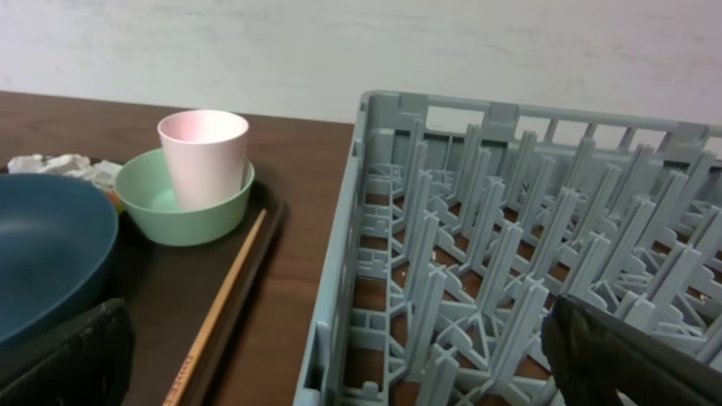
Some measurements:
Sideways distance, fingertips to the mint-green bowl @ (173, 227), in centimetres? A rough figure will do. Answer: 13 centimetres to the left, approximately.
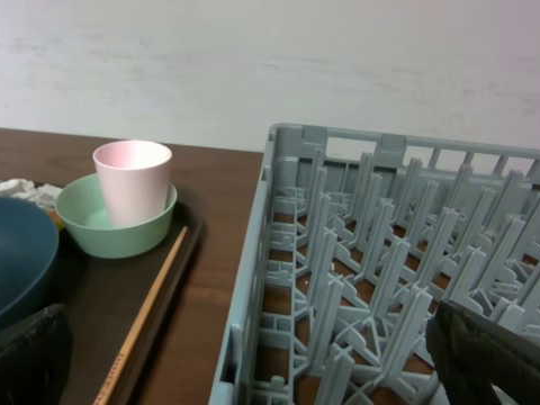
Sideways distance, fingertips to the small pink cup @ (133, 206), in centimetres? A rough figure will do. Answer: 11 centimetres to the left, approximately.
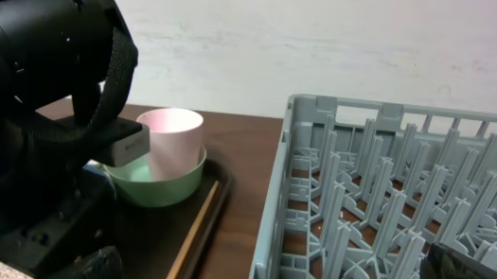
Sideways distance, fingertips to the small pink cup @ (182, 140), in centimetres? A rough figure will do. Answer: 10 centimetres to the left, approximately.
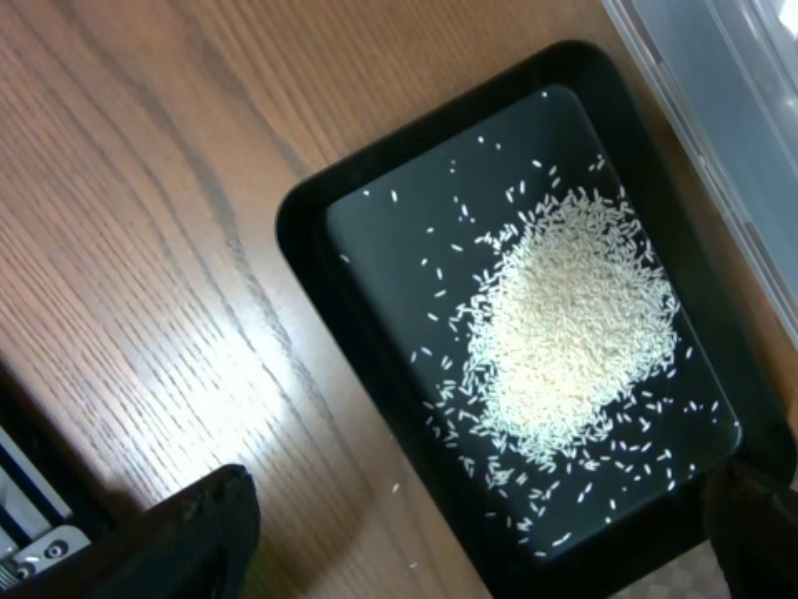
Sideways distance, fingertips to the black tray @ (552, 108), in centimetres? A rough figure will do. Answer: 4 centimetres to the right, approximately.
